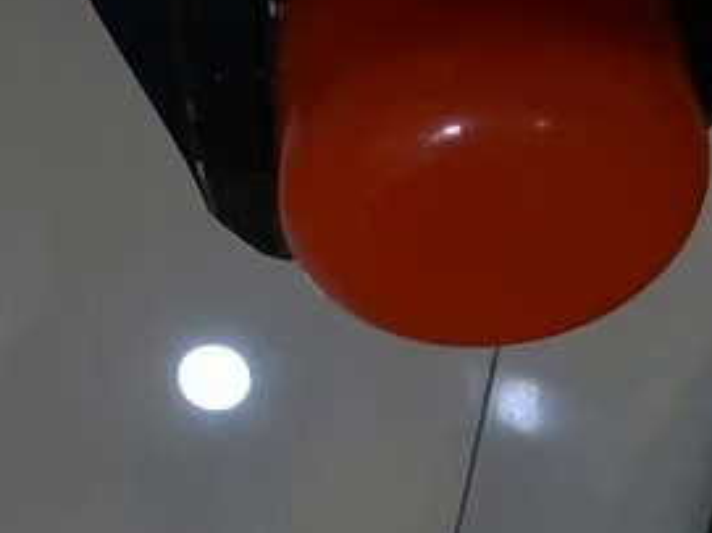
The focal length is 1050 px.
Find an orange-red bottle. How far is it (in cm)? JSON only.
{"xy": [495, 74], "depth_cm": 6.1}
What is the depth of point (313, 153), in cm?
6.5
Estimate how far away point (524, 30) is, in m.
0.062
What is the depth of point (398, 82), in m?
0.062
